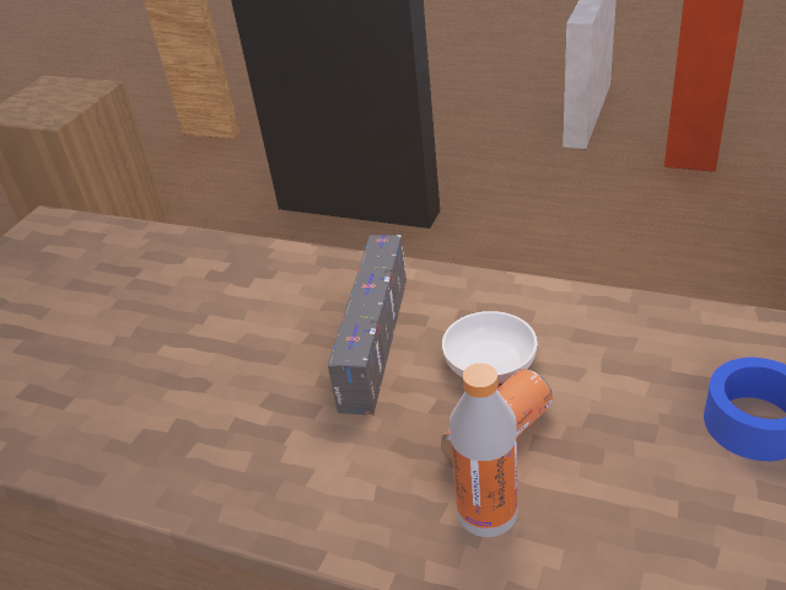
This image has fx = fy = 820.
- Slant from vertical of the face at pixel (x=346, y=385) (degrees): 0
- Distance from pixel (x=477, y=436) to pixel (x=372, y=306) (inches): 11.7
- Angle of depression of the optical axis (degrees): 39
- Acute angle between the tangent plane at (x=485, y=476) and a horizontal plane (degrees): 90
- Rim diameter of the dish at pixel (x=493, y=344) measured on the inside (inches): 4.2
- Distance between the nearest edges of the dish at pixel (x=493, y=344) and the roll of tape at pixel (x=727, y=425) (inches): 7.6
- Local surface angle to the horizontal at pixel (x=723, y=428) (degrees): 90
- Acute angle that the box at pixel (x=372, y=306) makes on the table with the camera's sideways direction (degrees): 80
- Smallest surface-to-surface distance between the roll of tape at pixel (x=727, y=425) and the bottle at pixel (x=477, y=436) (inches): 9.0
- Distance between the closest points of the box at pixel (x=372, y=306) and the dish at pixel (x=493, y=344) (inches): 2.8
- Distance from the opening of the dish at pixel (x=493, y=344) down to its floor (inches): 1.2
